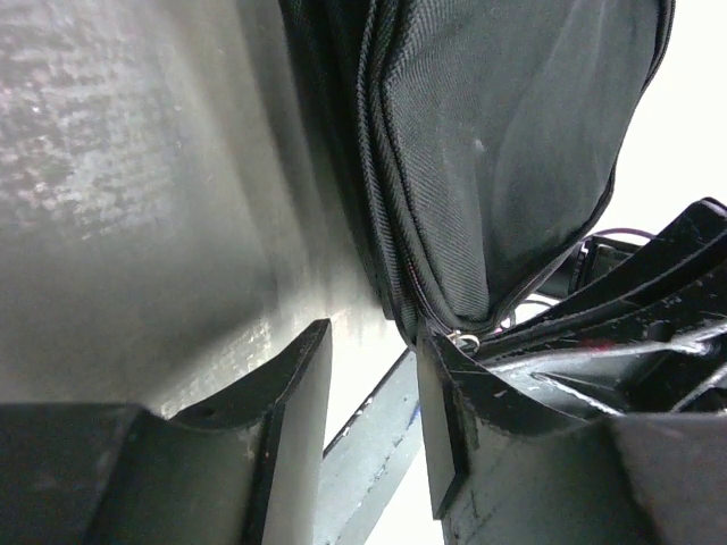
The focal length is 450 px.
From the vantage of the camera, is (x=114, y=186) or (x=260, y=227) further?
(x=260, y=227)

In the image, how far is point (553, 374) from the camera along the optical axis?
174 mm

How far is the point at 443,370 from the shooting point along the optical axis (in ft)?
0.321

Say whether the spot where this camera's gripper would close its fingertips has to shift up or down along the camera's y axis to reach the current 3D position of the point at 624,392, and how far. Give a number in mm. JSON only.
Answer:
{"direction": "down", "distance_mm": 29}

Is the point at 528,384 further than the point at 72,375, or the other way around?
the point at 528,384

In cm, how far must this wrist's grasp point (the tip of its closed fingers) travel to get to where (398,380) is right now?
13.4

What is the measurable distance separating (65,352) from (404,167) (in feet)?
0.312

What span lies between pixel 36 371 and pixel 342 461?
17.2 centimetres

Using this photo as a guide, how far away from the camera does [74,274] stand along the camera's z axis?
87 mm

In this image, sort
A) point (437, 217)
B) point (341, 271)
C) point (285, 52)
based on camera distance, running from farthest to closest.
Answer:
point (341, 271) > point (437, 217) > point (285, 52)

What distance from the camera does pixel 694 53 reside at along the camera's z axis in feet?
1.789

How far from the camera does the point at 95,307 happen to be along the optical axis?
0.305 feet

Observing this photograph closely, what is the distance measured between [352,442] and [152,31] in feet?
0.675

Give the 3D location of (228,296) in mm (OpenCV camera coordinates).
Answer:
(-40, 7, 127)

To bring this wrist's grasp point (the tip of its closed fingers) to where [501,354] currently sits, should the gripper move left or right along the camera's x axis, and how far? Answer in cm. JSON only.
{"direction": "right", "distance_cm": 5.1}

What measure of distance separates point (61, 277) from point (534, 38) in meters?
0.181

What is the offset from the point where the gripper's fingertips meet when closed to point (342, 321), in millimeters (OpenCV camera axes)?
(-13, 2, 43)

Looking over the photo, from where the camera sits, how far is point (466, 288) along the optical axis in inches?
6.77

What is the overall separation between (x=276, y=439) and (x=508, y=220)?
0.185 meters

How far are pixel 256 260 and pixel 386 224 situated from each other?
0.137ft

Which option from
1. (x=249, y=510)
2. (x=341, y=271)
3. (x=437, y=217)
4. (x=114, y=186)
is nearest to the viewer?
(x=249, y=510)

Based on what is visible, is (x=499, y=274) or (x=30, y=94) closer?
(x=30, y=94)

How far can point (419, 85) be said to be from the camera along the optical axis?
0.407ft

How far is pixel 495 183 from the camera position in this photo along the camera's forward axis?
20.4cm

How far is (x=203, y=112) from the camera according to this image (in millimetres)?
103

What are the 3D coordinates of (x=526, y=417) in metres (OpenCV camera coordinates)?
(0.025, 0.023, 0.071)

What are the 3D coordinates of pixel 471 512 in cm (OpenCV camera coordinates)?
(1.5, 3.6, 6.6)
